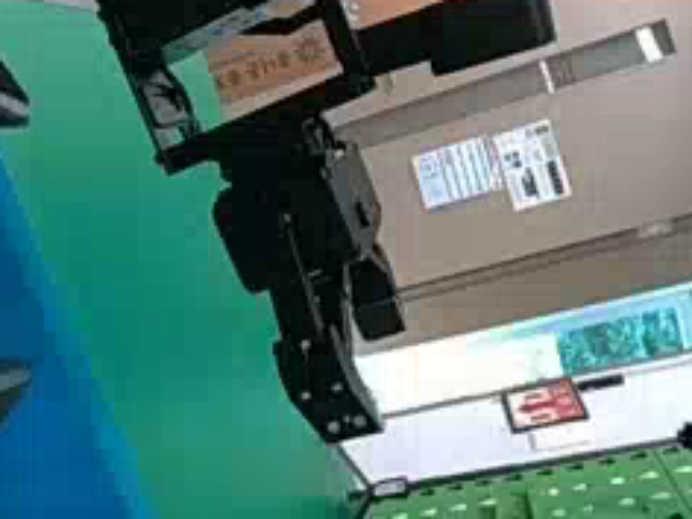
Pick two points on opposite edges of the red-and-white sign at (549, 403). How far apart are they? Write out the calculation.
True size ≈ 16.2 cm
Edges: (509, 412), (577, 398)
Size in pixels = √((577 − 509)² + (412 − 398)²) = 69 px
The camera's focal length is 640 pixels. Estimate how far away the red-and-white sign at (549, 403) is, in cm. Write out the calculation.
Depth = focal length × true size / size in pixels = 640 × 16.2 / 69 = 150.3 cm
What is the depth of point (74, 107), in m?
0.62
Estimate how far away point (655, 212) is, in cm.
230.6
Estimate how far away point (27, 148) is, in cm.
52.2
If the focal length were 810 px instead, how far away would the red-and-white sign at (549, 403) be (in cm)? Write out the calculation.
Depth = focal length × true size / size in pixels = 810 × 16.2 / 69 = 190.2 cm
